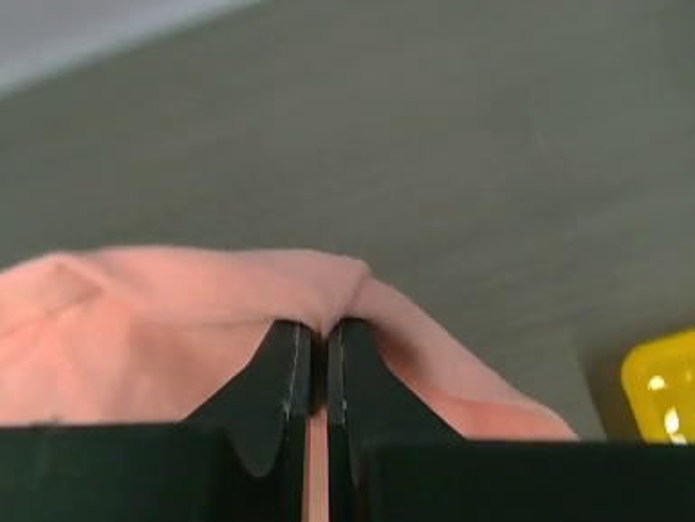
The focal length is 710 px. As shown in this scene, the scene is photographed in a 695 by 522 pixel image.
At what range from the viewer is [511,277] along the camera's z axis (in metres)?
0.48

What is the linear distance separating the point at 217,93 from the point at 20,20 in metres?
0.18

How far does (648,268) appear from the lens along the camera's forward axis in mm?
465

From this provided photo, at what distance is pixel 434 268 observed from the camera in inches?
19.53

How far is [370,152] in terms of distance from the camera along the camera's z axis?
1.733ft

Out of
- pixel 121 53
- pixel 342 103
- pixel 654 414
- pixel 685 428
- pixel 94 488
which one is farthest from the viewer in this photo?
pixel 121 53

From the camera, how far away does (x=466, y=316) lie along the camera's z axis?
48.3cm

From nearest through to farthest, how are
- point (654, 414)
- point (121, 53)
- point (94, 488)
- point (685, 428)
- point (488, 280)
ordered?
1. point (94, 488)
2. point (654, 414)
3. point (685, 428)
4. point (488, 280)
5. point (121, 53)

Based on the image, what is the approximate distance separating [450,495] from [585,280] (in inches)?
18.09

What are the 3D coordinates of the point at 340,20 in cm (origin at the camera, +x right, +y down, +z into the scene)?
(-0.6, -19.4, 56.5)

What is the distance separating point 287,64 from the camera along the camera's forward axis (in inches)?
22.22

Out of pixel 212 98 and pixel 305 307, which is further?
pixel 212 98

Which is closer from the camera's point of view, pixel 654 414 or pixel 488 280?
pixel 654 414

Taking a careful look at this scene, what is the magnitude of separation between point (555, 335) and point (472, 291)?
61 mm

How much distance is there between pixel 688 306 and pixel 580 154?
4.88 inches

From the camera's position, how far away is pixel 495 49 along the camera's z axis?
529mm

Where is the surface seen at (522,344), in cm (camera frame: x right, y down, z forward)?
(11.6, 5.5, 47.1)

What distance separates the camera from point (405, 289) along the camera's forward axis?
19.56 inches

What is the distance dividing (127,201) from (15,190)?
10.9 cm

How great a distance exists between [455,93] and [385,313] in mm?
415

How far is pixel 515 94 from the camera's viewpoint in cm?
51.6

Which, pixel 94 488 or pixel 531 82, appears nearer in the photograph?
pixel 94 488

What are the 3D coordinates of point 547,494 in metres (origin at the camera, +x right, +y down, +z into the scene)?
(0.009, 0.011, 0.034)
